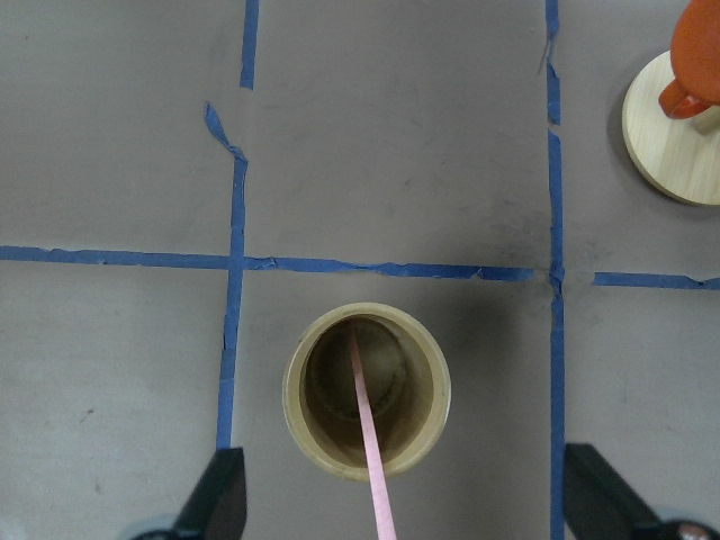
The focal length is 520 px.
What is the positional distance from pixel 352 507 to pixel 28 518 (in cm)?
22.2

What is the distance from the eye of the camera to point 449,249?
1.275 feet

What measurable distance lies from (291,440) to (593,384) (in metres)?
0.223

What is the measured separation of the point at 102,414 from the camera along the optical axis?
364mm

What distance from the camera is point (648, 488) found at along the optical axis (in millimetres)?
375

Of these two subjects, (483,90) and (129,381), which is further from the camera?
(483,90)

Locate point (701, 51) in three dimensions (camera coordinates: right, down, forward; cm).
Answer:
(18.0, -11.6, 27.7)

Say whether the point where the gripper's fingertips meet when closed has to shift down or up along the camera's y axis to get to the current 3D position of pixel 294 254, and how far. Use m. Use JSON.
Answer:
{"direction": "up", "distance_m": 0.069}

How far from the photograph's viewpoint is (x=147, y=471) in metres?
0.361

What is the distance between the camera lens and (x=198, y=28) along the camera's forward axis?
400 mm

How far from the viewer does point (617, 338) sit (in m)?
0.387

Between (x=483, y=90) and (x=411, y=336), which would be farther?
(x=483, y=90)

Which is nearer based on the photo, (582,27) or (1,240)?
(1,240)

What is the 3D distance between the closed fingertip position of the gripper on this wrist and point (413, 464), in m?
0.092

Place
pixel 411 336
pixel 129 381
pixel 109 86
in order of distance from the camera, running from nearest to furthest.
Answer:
pixel 411 336, pixel 129 381, pixel 109 86

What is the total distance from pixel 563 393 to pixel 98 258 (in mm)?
352

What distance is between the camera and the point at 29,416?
0.362 metres

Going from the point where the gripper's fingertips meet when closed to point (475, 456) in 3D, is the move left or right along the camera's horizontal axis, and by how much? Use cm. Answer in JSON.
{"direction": "right", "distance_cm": 6.7}

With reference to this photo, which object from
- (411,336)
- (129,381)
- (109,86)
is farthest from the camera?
(109,86)

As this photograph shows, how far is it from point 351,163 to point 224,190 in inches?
3.81

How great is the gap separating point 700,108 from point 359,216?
0.247 metres

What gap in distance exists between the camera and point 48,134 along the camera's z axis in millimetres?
385

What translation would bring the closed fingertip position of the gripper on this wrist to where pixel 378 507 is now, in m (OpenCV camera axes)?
(-0.006, 0.044, 0.065)

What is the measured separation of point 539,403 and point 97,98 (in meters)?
0.399

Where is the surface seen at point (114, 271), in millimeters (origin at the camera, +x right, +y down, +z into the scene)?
(-183, 4, 376)

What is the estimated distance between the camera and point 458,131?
400mm

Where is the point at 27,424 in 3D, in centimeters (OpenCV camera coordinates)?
(-23.7, 11.0, 36.1)
